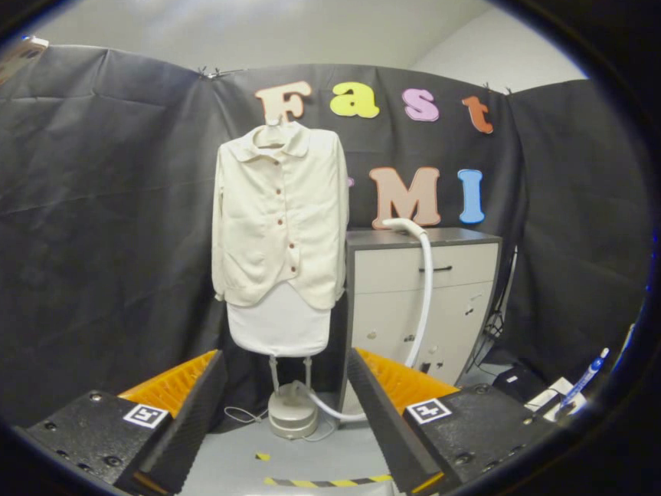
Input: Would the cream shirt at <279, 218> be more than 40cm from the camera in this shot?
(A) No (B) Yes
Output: B
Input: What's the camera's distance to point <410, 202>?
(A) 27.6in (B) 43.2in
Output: B
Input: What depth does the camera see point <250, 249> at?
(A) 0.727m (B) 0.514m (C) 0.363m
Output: A
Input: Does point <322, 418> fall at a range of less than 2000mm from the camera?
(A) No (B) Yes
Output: B
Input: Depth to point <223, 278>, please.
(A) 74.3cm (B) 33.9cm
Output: A
